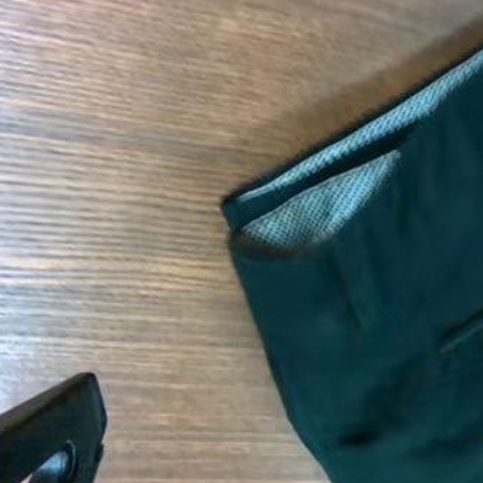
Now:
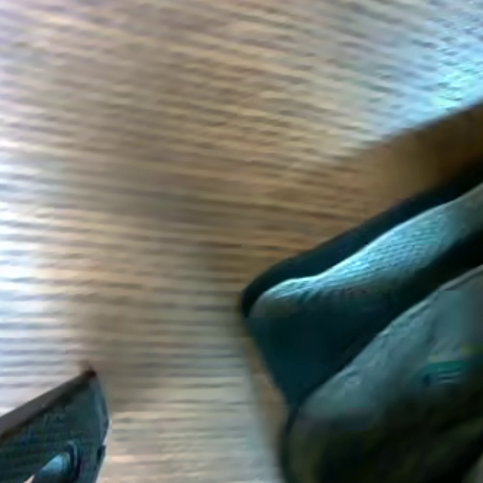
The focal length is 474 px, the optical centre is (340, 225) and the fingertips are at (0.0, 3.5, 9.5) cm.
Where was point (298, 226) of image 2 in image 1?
[253, 161]
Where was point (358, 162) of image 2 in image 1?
[283, 123]
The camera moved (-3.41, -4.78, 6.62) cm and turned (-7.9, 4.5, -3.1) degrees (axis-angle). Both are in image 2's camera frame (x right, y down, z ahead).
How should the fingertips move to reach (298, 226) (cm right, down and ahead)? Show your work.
Same point in image 1: (253, 161)
Lens distortion: small
Corrected for the turn = (253, 161) rotated by (7.9, -4.5, 3.1) degrees = (216, 85)
Disparity in y = 85 - 226 = -141 px
Pixels from centre = 85 - 225 = -140 px
Depth = (focal length * move down - pixels from centre * move ahead) / disparity = (474 * (-4.78) - (-140) * 6.62) / (-141) = (-2265.72 - (-926.8)) / (-141) = -1338.92 / (-141) = 9.5 cm
Right of the camera = (x - centre x) * depth / focal length = (298 - 340) * 9.5 / 474 = -0.8 cm
Down from the camera = (y - centre y) * depth / focal length = (226 - 225) * 9.5 / 474 = 0.0 cm
From the fingertips = (right, down, depth) - fingertips = (-0.8, 0.0, 9.5) - (0.0, 3.5, 9.5) = (-0.8, -3.5, 0.0) cm
Between the fingers? no
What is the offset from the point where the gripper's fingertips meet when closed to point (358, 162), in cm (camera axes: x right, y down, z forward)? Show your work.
Same point in image 1: (283, 123)
Lens distortion: small
Corrected for the turn = (283, 123) rotated by (7.9, -4.5, 3.1) degrees = (249, 46)
Disparity in y = 46 - 162 = -116 px
Pixels from centre = 46 - 225 = -179 px
Depth = (focal length * move down - pixels from centre * move ahead) / disparity = (474 * (-4.78) - (-179) * 6.62) / (-116) = (-2265.72 - (-1184.98)) / (-116) = -1080.74 / (-116) = 9.3 cm
Right of the camera = (x - centre x) * depth / focal length = (358 - 340) * 9.3 / 474 = 0.4 cm
Down from the camera = (y - centre y) * depth / focal length = (162 - 225) * 9.3 / 474 = -1.2 cm
From the fingertips = (right, down, depth) - fingertips = (0.4, -1.2, 9.3) - (0.0, 3.5, 9.5) = (0.4, -4.7, -0.2) cm
Between the fingers? no
